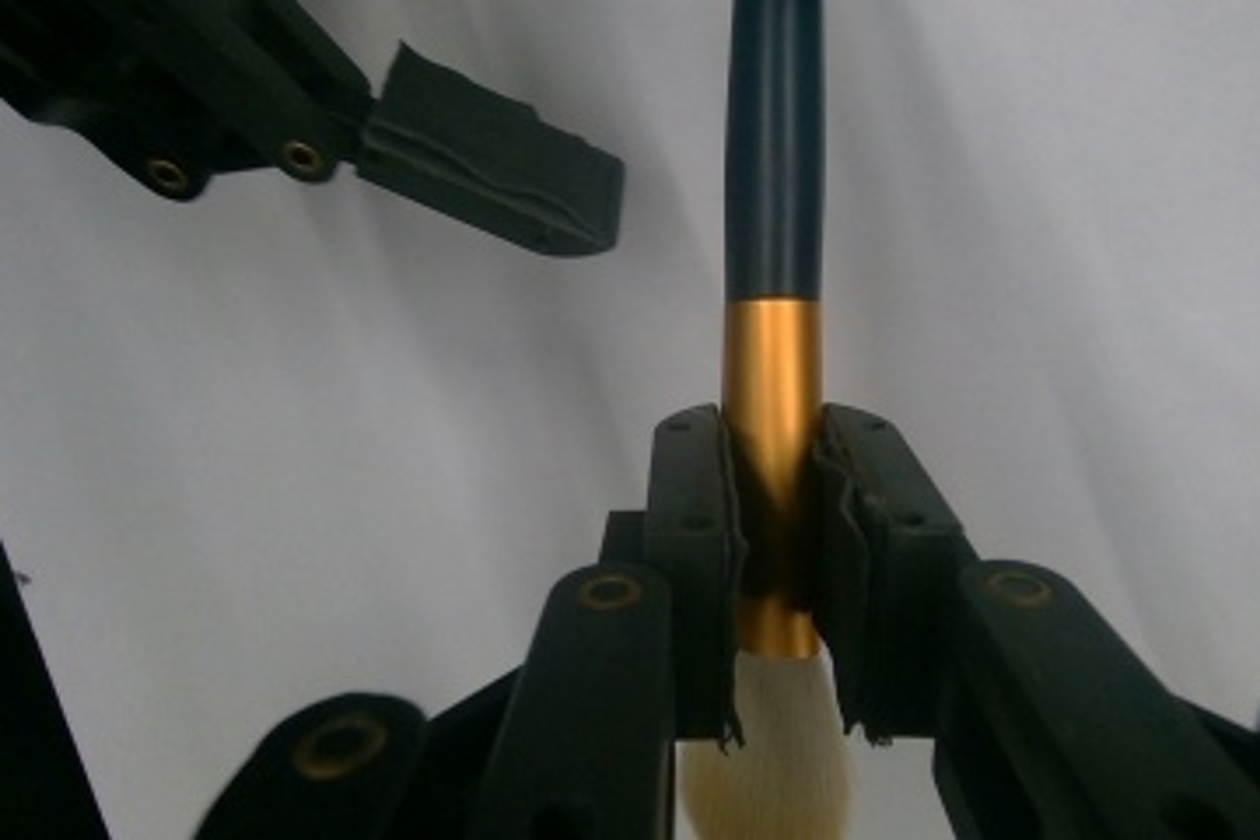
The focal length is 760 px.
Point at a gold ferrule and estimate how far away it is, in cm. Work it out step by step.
Pixel: (775, 393)
Edges: (773, 299), (773, 656)
Span in the image = 656 - 299 = 357 px
True span ≈ 4.1 cm
Distance = focal length × true span / span in the image = 760 × 4.1 / 357 = 8.7 cm
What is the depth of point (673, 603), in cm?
7.1
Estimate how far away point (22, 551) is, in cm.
16.2
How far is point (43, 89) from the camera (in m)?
0.103
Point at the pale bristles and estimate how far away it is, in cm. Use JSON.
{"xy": [761, 771], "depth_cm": 8.4}
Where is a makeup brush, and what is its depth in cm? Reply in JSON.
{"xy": [775, 264], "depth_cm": 8.5}
